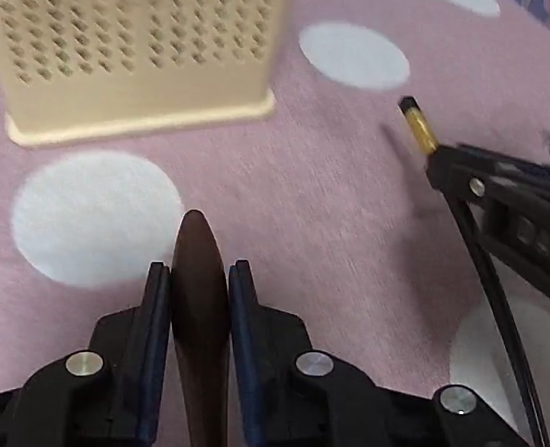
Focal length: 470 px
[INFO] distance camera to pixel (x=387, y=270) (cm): 18.9
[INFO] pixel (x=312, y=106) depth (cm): 23.7
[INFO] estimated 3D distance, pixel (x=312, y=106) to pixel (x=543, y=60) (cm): 22.9
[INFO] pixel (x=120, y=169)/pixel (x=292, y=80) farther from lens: pixel (x=292, y=80)
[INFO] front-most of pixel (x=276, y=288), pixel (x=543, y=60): pixel (x=276, y=288)
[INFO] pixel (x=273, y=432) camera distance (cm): 7.2
